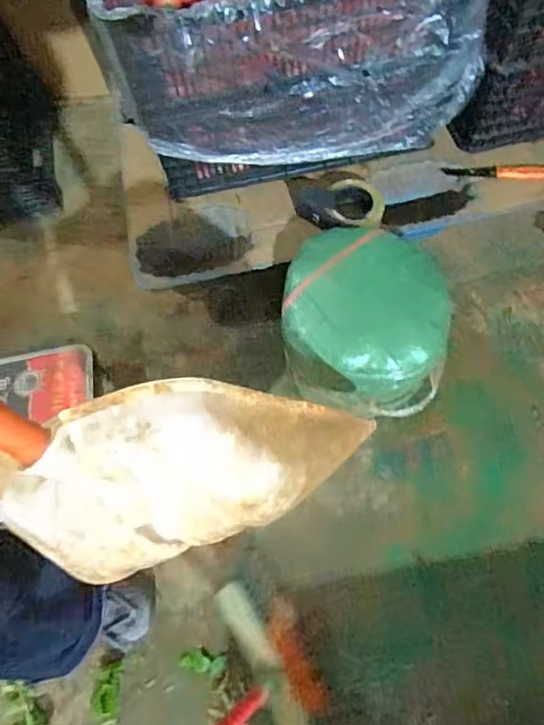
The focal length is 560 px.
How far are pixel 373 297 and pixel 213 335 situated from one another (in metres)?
0.42

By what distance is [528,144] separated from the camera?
114.5cm

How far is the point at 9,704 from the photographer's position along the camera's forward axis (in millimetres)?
1052

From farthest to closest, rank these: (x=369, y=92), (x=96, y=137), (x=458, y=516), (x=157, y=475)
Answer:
(x=96, y=137), (x=458, y=516), (x=369, y=92), (x=157, y=475)

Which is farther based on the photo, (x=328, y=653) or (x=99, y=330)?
(x=99, y=330)

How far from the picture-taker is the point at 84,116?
148.1 centimetres

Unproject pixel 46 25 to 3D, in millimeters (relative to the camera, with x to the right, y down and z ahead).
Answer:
(-568, -849, 1294)

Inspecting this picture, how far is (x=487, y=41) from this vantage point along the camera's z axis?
864mm

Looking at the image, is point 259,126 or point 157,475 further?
point 259,126

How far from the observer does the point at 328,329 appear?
0.98m

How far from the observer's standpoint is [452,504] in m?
1.12

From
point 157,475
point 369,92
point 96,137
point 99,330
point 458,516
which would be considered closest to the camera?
point 157,475

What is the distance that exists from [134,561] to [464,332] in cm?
80.6

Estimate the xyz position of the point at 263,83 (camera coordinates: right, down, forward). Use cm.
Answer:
(-1.6, -48.5, 89.9)

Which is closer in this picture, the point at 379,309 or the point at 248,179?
the point at 379,309

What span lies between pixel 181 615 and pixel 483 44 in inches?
43.84

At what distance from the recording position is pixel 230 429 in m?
0.60

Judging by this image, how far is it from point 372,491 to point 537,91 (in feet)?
2.76

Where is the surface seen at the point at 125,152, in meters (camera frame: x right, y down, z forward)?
(-0.403, -0.583, 1.473)

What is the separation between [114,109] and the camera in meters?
1.45

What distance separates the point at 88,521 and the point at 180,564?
47.7 cm

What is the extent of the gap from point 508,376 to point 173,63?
2.912 feet

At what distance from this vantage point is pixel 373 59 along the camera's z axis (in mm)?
891
